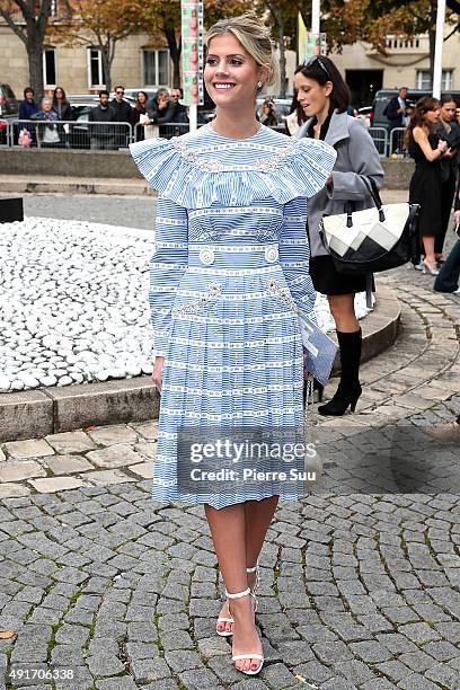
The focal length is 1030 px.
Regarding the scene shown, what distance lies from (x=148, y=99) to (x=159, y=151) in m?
21.5

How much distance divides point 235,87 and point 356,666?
192cm

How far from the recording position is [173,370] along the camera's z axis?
333cm

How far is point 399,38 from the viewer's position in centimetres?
4903

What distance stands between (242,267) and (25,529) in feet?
5.85

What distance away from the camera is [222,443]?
10.9 ft

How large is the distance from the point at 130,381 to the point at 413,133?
621 cm

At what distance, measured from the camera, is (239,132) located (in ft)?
10.9

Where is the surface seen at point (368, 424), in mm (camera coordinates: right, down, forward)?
(802, 462, 5977)

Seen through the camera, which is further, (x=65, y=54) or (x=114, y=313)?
(x=65, y=54)

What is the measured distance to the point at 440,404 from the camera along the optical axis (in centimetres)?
639

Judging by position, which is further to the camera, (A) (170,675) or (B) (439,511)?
(B) (439,511)

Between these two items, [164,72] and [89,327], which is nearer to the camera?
[89,327]

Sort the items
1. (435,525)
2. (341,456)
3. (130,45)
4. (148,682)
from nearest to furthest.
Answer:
(148,682) < (435,525) < (341,456) < (130,45)

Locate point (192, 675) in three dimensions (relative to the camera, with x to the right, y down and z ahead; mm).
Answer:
(-122, 1070, 3328)

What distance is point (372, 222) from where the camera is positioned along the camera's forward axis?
5414mm

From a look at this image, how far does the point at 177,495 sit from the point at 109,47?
47332 millimetres

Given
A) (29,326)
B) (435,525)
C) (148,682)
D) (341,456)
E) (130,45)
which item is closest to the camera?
(148,682)

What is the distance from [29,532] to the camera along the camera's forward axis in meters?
4.38

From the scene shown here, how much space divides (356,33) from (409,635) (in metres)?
42.9

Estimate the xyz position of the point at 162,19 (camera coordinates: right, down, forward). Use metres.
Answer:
(-2.62, -12.68, 40.12)

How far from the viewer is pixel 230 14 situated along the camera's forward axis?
4044cm

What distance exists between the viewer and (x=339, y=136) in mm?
5535
